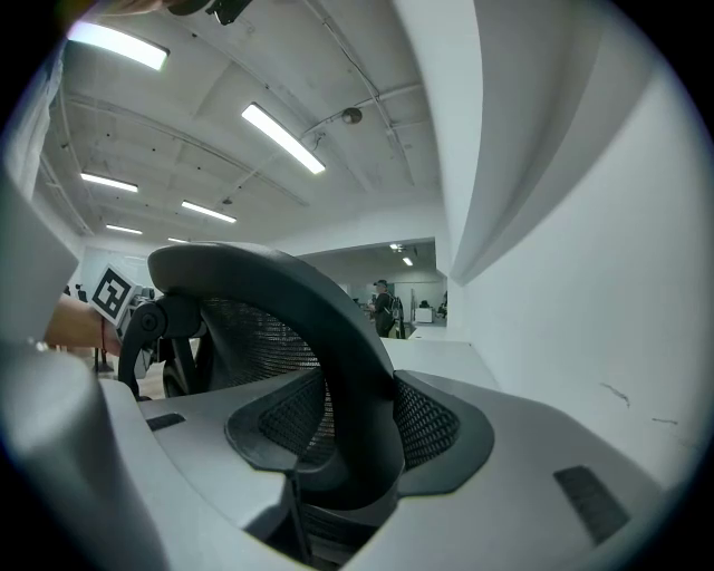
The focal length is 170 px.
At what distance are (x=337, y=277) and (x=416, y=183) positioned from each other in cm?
441.0

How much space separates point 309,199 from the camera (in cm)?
337.9

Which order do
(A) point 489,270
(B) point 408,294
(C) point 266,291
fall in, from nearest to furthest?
(C) point 266,291 → (A) point 489,270 → (B) point 408,294

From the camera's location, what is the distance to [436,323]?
8.730ft

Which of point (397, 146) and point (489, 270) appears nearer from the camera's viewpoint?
point (489, 270)

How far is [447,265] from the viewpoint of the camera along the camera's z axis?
7.165 ft

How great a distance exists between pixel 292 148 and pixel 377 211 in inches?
67.56

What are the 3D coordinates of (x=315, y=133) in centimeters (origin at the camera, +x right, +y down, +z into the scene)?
(-50.4, -187.3, 157.3)

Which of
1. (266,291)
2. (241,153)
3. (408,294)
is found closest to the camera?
(266,291)

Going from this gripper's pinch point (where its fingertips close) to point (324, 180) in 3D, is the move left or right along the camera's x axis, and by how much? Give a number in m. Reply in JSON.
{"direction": "left", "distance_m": 0.599}

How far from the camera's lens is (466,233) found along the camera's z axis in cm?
76.3

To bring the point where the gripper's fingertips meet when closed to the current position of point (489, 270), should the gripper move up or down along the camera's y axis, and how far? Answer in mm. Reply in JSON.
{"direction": "up", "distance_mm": 158}

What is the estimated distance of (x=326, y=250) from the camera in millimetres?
3281

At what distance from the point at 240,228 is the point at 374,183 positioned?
4727 mm

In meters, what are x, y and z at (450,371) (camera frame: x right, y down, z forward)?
(0.487, 0.438, 0.761)

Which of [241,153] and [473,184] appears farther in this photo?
[241,153]

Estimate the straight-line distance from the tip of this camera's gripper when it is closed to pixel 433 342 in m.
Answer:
1.538

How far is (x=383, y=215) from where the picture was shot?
2763mm

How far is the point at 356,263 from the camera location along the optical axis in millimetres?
6172

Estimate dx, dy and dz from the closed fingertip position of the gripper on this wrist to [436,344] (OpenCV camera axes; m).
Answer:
(0.700, 0.433, 1.235)

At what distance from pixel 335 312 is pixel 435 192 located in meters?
3.022

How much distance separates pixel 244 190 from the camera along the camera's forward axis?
121.58 inches

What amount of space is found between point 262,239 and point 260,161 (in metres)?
2.653

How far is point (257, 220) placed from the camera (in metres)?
4.578

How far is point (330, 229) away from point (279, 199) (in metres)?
1.633

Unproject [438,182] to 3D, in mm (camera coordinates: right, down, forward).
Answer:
(1331, -1720, 2306)

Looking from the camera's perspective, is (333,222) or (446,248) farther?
(333,222)
